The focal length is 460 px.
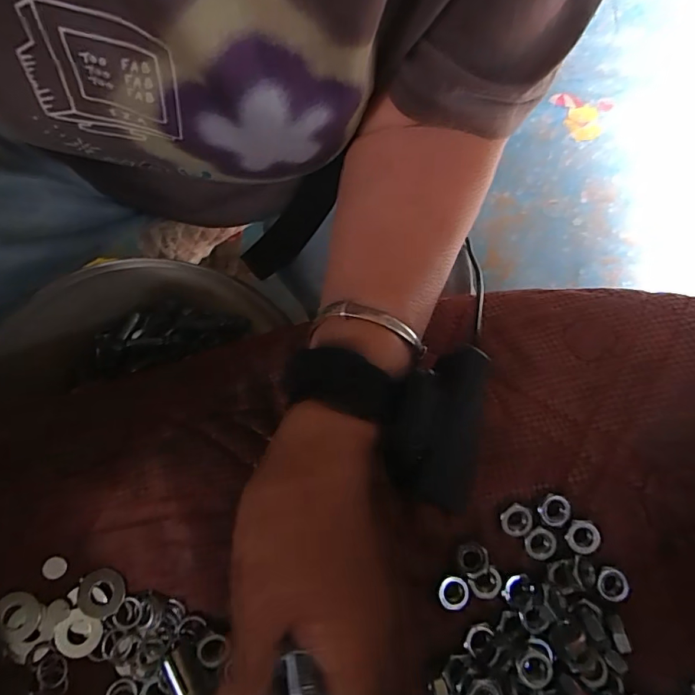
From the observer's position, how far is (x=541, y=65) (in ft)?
0.714

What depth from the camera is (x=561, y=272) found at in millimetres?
848

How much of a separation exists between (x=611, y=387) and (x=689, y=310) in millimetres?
69

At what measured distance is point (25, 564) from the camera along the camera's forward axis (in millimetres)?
211

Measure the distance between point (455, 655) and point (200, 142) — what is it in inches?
11.15

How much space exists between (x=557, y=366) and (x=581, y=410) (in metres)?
0.026

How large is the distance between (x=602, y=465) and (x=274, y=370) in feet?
0.614

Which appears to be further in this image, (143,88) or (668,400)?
(668,400)

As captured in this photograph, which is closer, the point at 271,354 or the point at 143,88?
the point at 143,88

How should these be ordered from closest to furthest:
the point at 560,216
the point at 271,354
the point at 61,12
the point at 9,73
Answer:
the point at 61,12, the point at 9,73, the point at 271,354, the point at 560,216

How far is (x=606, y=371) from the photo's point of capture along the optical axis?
0.854 ft

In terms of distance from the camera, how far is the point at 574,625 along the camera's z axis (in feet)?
0.736

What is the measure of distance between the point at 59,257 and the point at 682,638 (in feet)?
1.520

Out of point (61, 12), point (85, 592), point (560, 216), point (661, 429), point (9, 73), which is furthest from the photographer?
point (560, 216)

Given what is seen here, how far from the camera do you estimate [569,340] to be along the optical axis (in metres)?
0.266

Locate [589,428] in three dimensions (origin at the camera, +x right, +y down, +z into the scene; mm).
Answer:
(128, 43, 249)

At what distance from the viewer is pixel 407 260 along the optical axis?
0.729 ft

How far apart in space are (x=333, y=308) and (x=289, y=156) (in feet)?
0.278

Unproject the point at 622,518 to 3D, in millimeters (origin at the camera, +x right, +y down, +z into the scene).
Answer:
(140, 88, 242)

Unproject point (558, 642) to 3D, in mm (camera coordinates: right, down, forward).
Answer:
(100, 140, 223)

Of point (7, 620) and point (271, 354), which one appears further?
point (271, 354)

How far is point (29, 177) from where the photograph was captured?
0.314m

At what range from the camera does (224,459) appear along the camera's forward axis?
9.27 inches
